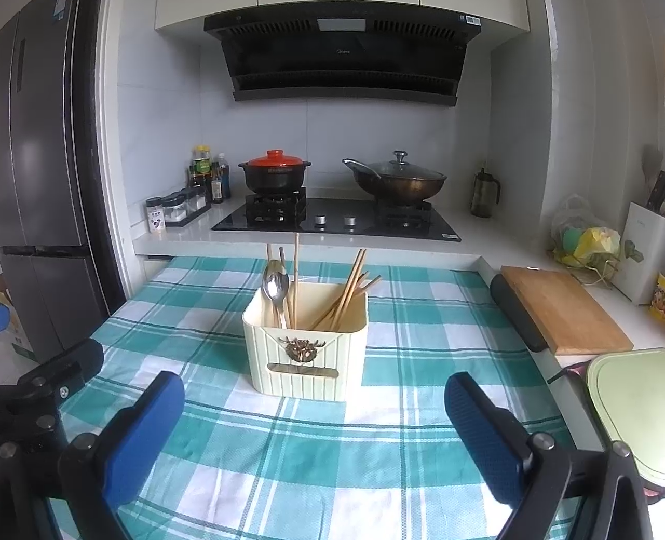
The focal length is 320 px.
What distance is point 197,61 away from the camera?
1.089 metres

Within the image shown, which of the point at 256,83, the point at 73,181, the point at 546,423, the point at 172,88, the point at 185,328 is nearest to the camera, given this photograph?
the point at 546,423

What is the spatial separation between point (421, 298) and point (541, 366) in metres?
0.320

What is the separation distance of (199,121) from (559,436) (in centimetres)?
156.8

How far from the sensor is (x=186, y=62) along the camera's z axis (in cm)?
100.6

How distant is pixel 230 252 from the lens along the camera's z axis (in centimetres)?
84.9

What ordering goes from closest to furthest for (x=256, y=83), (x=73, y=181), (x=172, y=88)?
(x=73, y=181) < (x=172, y=88) < (x=256, y=83)

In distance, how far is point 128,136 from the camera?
771 millimetres

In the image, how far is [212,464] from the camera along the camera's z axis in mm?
318

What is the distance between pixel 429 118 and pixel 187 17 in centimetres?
100.8

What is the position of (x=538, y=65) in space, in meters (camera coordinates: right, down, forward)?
(0.660, -0.645, 0.694)

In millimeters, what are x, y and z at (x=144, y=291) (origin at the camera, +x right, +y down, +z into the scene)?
(-465, 50, 693)

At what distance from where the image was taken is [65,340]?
1039mm

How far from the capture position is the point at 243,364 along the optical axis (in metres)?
0.495

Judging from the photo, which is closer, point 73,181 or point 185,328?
point 185,328

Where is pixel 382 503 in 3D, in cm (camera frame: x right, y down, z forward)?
(6.0, 26.0, 28.4)

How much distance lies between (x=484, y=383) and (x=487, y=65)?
129.1cm

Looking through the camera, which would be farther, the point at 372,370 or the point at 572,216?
the point at 572,216

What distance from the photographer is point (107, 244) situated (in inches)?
31.58

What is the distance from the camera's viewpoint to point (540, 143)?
30.81 inches

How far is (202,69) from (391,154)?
0.928 meters

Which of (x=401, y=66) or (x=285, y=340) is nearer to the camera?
(x=285, y=340)

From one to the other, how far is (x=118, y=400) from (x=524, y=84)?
137.4cm
